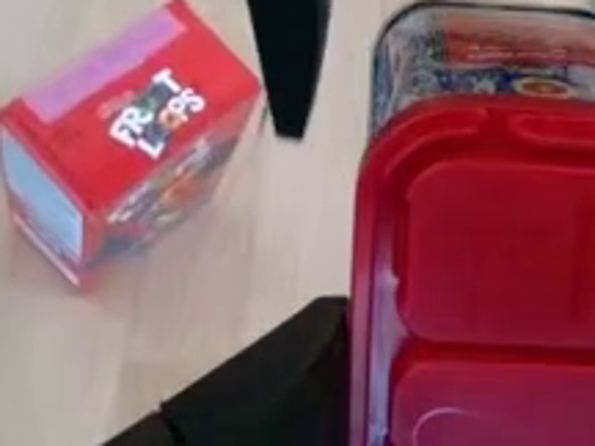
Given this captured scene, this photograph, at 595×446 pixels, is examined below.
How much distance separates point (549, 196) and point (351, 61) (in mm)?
374

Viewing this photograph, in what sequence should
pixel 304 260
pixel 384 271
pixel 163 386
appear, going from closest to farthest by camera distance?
1. pixel 384 271
2. pixel 163 386
3. pixel 304 260

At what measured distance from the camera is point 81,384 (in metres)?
0.386

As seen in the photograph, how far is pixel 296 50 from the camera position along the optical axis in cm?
11.5

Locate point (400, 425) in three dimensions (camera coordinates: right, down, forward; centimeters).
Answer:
(1.2, 2.2, 10.0)

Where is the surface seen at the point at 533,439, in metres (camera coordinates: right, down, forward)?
(0.026, 0.024, 0.099)

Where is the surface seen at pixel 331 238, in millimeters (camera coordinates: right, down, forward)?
(18, 7, 426)

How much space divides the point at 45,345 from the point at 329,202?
13.5 centimetres

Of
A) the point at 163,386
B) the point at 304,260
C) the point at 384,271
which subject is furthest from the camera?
the point at 304,260

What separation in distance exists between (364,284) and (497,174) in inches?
0.74

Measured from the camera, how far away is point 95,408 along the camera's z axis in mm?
384

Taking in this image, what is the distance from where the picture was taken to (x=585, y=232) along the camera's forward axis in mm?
90

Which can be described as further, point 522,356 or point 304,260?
point 304,260

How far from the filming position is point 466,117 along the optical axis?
9.0 cm

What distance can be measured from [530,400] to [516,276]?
0.015 meters

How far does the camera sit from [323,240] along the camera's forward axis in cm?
42.5

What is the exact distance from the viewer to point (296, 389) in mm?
81

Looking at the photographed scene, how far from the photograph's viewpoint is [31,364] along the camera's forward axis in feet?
1.261

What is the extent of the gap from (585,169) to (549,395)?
0.026 metres

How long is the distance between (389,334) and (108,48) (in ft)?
0.731

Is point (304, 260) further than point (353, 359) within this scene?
Yes

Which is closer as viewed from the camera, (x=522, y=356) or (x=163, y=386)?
(x=522, y=356)

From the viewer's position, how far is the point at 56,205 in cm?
30.6
